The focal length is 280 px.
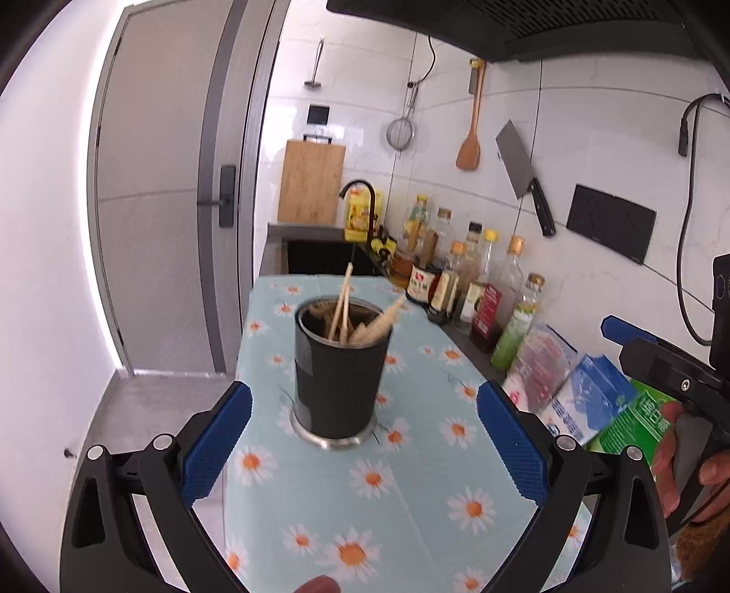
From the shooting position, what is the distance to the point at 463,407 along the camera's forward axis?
1.407 ft

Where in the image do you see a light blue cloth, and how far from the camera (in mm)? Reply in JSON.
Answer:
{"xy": [411, 511], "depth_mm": 259}

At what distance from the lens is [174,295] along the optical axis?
119.7 cm

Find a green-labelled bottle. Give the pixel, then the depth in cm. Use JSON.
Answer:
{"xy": [518, 329], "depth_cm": 48.9}

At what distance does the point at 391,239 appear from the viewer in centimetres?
117.4

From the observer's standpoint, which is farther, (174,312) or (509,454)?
(174,312)

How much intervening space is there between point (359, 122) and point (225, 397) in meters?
1.265

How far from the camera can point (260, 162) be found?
1028 millimetres

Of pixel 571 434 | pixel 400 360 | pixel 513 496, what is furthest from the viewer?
pixel 400 360

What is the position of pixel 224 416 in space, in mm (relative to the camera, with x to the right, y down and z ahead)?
(-50, 39, 85)

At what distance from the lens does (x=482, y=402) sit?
0.106 m

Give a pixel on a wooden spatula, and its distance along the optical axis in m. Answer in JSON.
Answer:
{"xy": [470, 146], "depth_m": 0.652}

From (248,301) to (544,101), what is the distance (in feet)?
4.671

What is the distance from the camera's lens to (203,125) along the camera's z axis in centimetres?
87.6

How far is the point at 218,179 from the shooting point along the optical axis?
3.345 ft

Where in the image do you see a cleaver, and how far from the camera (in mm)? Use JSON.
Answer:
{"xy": [520, 169], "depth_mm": 496}

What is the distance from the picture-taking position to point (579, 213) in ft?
1.245

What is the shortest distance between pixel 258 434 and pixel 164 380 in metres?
1.538

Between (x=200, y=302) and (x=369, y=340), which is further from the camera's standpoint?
(x=200, y=302)

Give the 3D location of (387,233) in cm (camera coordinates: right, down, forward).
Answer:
(9.5, -33.1, 126.7)

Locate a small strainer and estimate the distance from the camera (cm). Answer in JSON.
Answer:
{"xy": [402, 132], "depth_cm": 98.9}

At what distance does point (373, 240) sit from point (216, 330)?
95.6 centimetres
